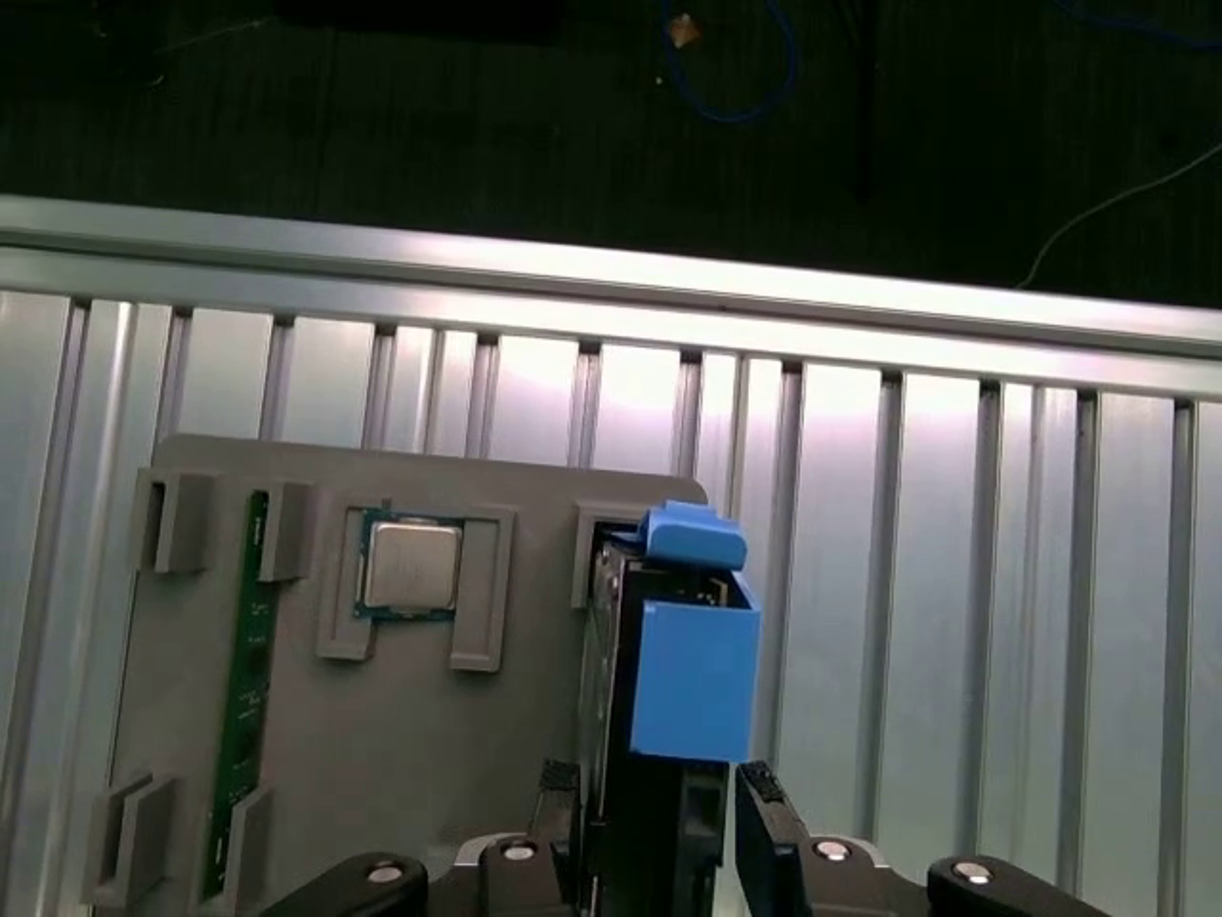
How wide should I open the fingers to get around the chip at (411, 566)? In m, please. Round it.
Around 0.03 m across.
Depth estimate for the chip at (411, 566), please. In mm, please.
Estimated at 266 mm.
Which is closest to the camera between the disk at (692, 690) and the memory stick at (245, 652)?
The nearer one is the disk.
